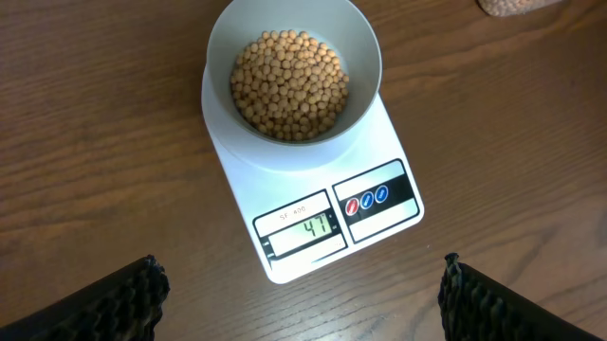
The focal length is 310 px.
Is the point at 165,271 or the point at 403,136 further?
the point at 403,136

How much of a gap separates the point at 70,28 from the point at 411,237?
0.368 metres

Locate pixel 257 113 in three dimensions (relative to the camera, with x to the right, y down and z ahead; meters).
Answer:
(-0.037, -0.044, 0.235)

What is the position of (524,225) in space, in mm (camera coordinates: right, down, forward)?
(218, 55, 305)

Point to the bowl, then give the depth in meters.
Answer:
[223,39], 0.215 meters

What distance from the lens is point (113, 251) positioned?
0.856 ft

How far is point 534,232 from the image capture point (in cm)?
30.5

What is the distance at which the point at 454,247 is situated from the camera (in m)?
0.294

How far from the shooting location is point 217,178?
27.7cm

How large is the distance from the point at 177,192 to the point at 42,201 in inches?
4.41

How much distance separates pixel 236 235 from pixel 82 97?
0.185 metres

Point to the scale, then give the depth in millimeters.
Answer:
(248, 170), 257 millimeters

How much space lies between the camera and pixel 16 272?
25.1 centimetres

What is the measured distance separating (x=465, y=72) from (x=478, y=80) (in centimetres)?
1.6

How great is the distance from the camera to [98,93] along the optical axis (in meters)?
0.274

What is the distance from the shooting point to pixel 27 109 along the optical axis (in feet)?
0.872

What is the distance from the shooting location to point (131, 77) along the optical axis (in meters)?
0.278

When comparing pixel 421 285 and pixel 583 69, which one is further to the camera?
pixel 583 69

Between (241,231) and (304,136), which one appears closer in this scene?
(304,136)
